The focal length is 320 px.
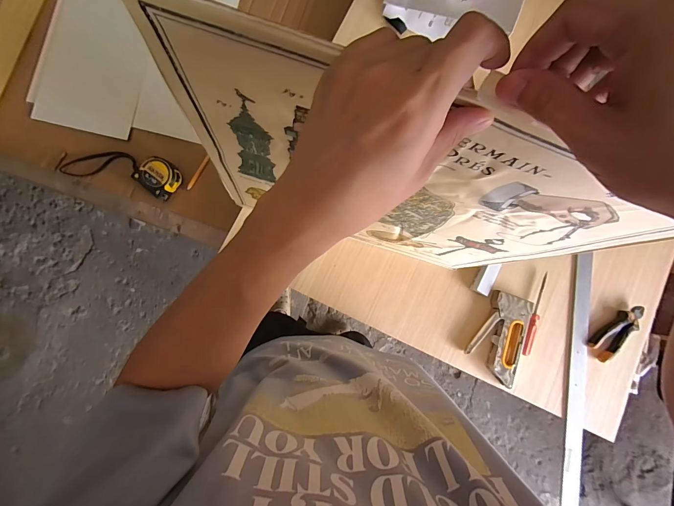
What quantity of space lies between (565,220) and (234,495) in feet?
1.16

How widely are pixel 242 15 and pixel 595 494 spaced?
2.23 metres

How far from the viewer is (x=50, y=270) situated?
4.184 feet

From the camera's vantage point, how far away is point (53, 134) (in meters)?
0.60

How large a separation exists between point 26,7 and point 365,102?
797 millimetres

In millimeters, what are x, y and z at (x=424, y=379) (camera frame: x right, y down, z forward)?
(136, 196, 501)

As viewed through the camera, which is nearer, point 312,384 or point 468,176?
point 468,176

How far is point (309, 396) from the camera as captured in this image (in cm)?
37.6

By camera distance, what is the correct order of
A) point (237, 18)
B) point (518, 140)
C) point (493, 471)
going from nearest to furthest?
1. point (237, 18)
2. point (518, 140)
3. point (493, 471)

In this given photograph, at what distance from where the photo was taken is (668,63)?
0.392 feet

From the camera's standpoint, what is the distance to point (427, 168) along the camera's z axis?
19.2 centimetres

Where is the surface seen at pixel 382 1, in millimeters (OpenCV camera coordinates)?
(94, -519, 667)

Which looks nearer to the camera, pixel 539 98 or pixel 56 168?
pixel 539 98

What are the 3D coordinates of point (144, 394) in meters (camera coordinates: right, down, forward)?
(-0.154, 0.113, 0.258)

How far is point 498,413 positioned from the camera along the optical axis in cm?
148.3

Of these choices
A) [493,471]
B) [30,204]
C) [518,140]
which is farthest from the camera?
[30,204]

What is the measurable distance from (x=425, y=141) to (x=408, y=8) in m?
0.69

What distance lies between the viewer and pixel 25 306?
124.6 centimetres

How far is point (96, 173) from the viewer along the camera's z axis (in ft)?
2.02

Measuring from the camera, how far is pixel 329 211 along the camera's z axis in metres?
0.18

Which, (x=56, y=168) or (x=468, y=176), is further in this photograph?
(x=56, y=168)

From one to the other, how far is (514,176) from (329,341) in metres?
0.39

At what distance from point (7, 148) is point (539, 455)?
6.934 feet
